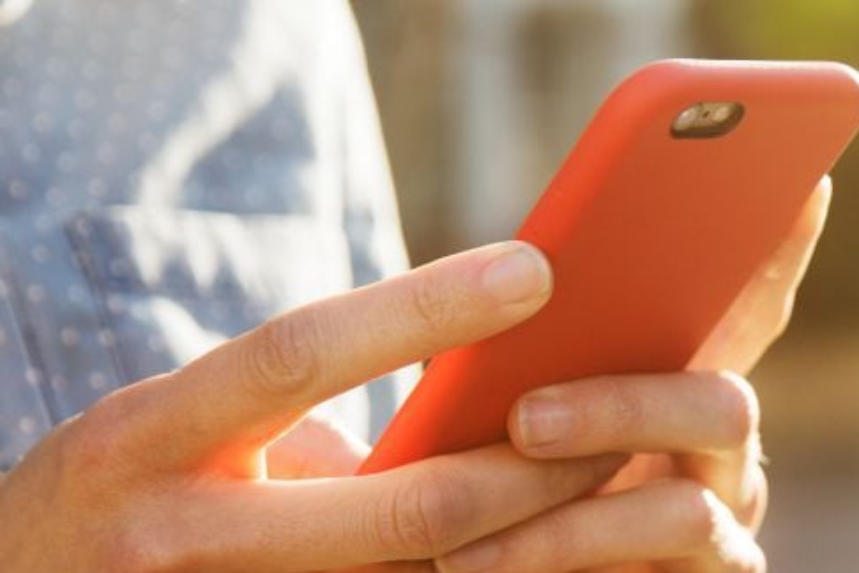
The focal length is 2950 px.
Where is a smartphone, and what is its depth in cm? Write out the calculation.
Position in the image: (644, 237)
Opposite edges: (361, 471), (838, 64)
Apparent size = sqrt((838 - 361)**2 + (471 - 64)**2) = 627 px
Physical size ~ 12.0 cm
Distance = focal length * physical size / apparent size = 2950 * 12.0 / 627 = 56.5 cm
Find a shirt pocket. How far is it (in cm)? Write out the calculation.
Position in the image: (198, 275)
Opposite edges: (92, 285), (347, 260)
Apparent size = sqrt((347 - 92)**2 + (285 - 260)**2) = 256 px
Physical size ~ 5.5 cm
Distance = focal length * physical size / apparent size = 2950 * 5.5 / 256 = 63.4 cm
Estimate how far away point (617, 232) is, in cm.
55.5
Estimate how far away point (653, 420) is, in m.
0.574
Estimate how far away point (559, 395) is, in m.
0.568
